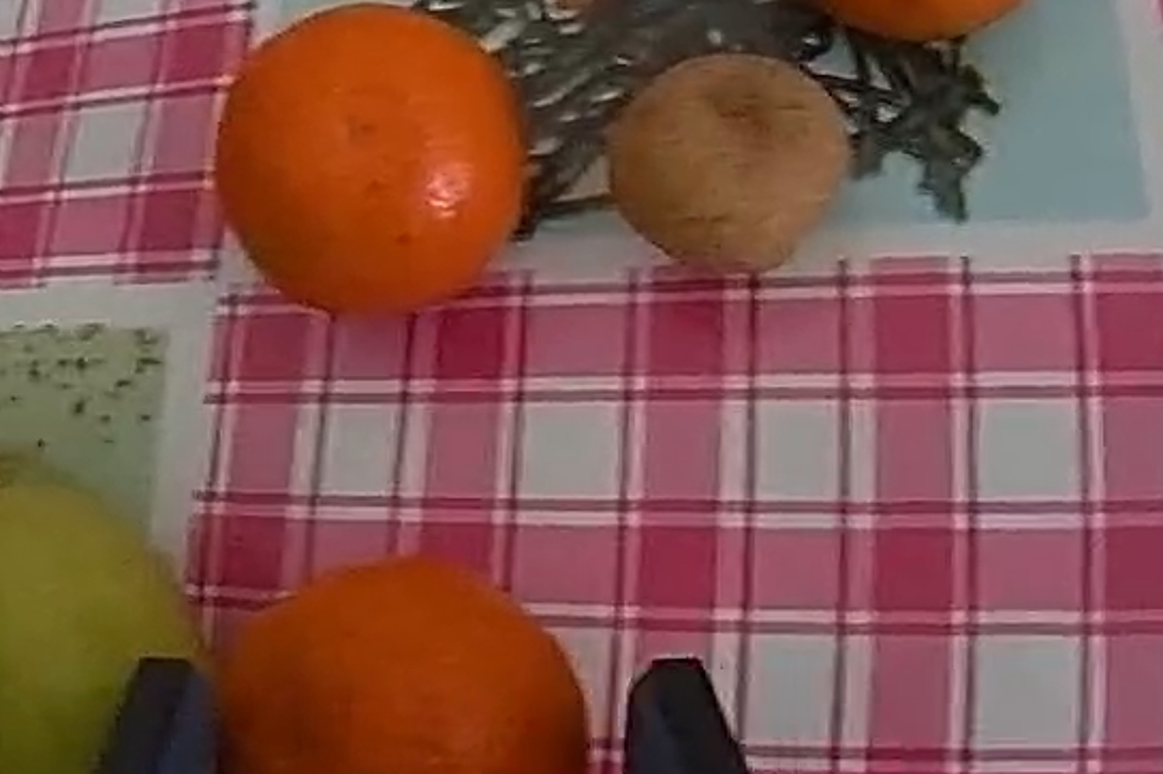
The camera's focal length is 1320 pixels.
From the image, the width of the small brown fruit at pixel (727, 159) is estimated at 23 mm.
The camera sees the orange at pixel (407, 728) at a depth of 110 mm.
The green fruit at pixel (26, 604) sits 131 mm from the camera.
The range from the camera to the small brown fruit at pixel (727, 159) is 129 mm.
